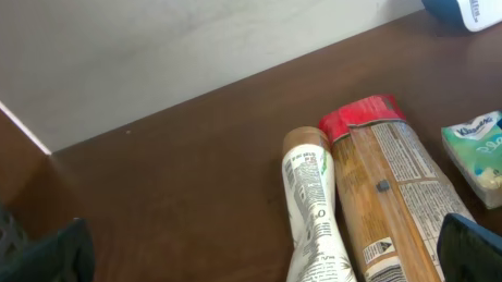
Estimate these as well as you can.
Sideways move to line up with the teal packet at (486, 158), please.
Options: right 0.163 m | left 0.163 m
right 0.163 m
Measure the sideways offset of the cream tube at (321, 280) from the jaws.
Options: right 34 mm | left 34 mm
right 34 mm
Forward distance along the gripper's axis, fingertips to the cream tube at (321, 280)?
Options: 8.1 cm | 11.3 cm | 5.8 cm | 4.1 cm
8.1 cm
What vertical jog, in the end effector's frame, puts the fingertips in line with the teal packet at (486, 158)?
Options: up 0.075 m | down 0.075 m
down 0.075 m
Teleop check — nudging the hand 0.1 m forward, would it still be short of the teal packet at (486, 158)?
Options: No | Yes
Yes
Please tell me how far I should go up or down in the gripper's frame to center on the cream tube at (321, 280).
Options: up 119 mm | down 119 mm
down 119 mm
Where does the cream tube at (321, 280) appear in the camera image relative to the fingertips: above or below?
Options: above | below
below
